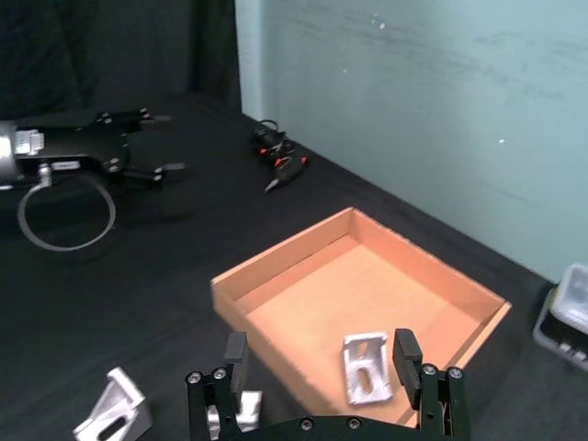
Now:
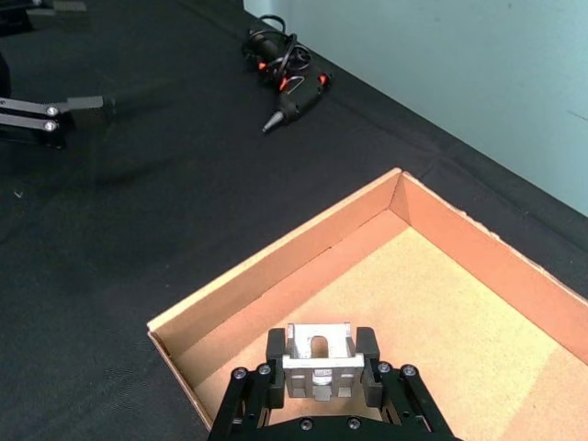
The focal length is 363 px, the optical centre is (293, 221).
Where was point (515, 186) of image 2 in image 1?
[429, 222]
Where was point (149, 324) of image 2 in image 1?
[213, 280]
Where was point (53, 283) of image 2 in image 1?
[142, 273]
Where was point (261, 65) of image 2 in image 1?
[262, 151]
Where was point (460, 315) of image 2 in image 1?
[390, 289]
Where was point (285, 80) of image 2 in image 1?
[278, 160]
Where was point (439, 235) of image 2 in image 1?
[377, 246]
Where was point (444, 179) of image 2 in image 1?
[383, 218]
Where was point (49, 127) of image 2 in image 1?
[156, 178]
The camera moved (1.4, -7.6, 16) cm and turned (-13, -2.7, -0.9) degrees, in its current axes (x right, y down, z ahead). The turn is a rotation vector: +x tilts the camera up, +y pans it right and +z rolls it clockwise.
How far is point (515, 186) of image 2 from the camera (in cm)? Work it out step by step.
Match in image 1: (429, 222)
Lens distortion: small
With the camera's turn undone = (429, 222) rotated by (13, 2.7, 0.9) degrees = (453, 140)
Shift in x = 453 − 515 = -62 px
Pixels from centre = 453 − 293 = 160 px
Depth = (focal length × move right − pixels from centre × move ahead) ÷ shift = (363 × 1.4 − 160 × 16) ÷ (-62) = (508.2 − 2560) ÷ (-62) = -2051.8 ÷ (-62) = 33.1 cm
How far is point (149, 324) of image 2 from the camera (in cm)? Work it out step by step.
Match in image 1: (213, 280)
Lens distortion: small
With the camera's turn undone = (213, 280) rotated by (13, 2.7, 0.9) degrees = (231, 196)
Shift in y = 196 − 324 = -128 px
Pixels from centre = 196 − 221 = -25 px
Depth = (focal length × move down − pixels from centre × move ahead) ÷ shift = (363 × (-7.6) − (-25) × 16) ÷ (-128) = (-2758.8 − (-400)) ÷ (-128) = -2358.8 ÷ (-128) = 18.4 cm
